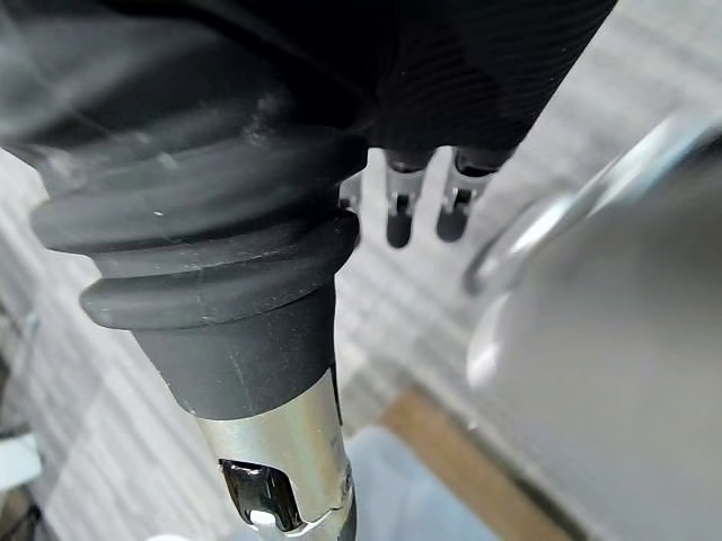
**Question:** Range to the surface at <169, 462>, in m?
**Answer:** About 0.909 metres from the camera.

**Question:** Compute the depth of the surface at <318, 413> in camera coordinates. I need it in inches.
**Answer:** It's roughly 3.3 inches from the lens.

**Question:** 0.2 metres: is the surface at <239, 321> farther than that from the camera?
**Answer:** no

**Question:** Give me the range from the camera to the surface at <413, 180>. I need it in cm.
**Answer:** The camera is 18.6 centimetres from the surface at <413, 180>.

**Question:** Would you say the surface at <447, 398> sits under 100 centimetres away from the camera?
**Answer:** yes

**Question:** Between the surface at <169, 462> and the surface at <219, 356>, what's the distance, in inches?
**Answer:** The distance is about 42.0 inches.

